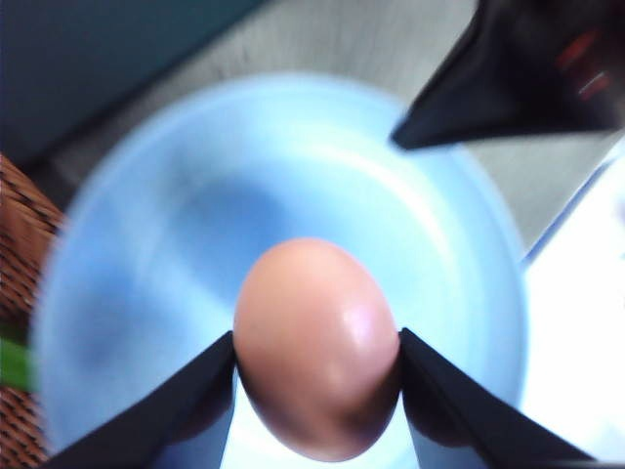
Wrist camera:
Operator: How far off is the egg at pixel x=317, y=346 from the spot at x=155, y=51?
1) 10.8 in 2) 20.0 in
Robot: 1) 10.8 in
Operator: How far is the egg at pixel x=317, y=346 from me, looking through this camera?
1) 4.2 in 2) 6.1 in
Robot: 1) 4.2 in
Operator: How far away from the viewer does the spot at x=420, y=391 sit?
1) 6.0 in 2) 4.0 in
Robot: 2) 4.0 in
Operator: Work out how far the spot at x=539, y=292 is from the camera's viewpoint.
1) 6.4 in 2) 13.1 in
Robot: 2) 13.1 in
Operator: How far would I have to move to get from the spot at x=420, y=391 to the spot at x=539, y=292 in a straight line?
1) 7.5 in 2) 5.4 in 3) 15.0 in 4) 10.6 in
Robot: 4) 10.6 in
Operator: Check the photo: how much farther is the spot at x=535, y=249 than the spot at x=84, y=440?
1) 10.5 in 2) 20.0 in
Robot: 1) 10.5 in
Operator: Please determine how far apart the spot at x=84, y=440 and the spot at x=531, y=452 are.
1) 2.9 in 2) 1.5 in
Robot: 1) 2.9 in
Operator: Which is the more faraway one, the spot at x=531, y=452 or the spot at x=306, y=283?
1) the spot at x=306, y=283 2) the spot at x=531, y=452
Robot: 1) the spot at x=306, y=283
